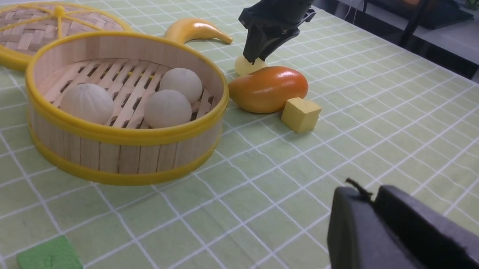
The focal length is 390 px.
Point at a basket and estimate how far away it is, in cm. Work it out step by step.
Pixel: (119, 152)
Endpoints: (28, 108), (225, 108)
Span in the image = 225 - 28 = 197 px
Real span ≈ 19.9 cm
Depth = focal length * real span / span in the image = 390 * 19.9 / 197 = 39.4 cm
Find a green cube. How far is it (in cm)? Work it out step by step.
Pixel: (52, 255)
Endpoints: (22, 252), (74, 252)
Span in the image = 74 - 22 = 52 px
Real span ≈ 4.0 cm
Depth = focal length * real span / span in the image = 390 * 4.0 / 52 = 30.0 cm
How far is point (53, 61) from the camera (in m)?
0.470
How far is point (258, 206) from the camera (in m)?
0.402
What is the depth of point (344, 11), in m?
1.345
